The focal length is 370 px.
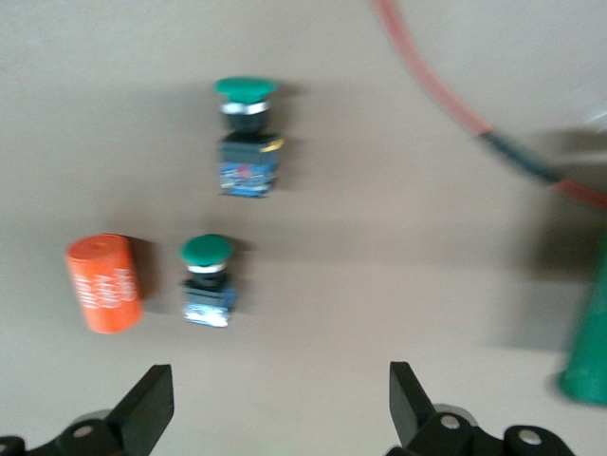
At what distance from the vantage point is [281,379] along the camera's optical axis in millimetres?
383

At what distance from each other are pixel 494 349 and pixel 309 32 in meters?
0.296

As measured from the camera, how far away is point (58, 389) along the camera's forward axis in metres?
0.457

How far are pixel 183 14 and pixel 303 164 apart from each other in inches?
5.01

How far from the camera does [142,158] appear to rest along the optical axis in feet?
0.964

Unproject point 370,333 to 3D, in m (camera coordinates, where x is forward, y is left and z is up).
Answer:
(0.337, -0.059, -0.093)

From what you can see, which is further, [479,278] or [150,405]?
[479,278]

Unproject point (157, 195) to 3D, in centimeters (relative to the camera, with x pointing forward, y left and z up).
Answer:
(30.8, 12.5, 3.1)

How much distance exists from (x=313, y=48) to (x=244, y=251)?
0.169 meters

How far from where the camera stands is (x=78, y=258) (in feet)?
0.985

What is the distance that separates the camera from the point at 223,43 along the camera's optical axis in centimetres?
24.5

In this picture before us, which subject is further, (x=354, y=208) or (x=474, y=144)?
(x=354, y=208)

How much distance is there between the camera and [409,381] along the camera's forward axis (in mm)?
131

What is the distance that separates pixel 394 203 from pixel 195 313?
0.191 metres

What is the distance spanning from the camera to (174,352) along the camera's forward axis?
0.392 metres

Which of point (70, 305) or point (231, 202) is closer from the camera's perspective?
point (231, 202)

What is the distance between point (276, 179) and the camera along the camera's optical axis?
0.284 m

